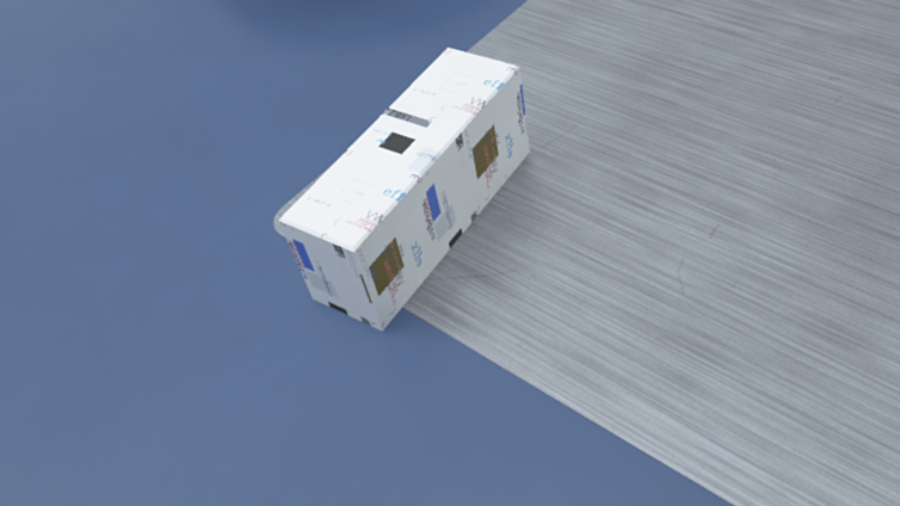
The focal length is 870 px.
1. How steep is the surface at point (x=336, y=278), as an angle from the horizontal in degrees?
90 degrees.
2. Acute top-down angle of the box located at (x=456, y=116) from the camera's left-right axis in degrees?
56 degrees.
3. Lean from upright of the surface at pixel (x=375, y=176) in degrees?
90 degrees.
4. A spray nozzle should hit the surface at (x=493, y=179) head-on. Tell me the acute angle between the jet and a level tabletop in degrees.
0 degrees.
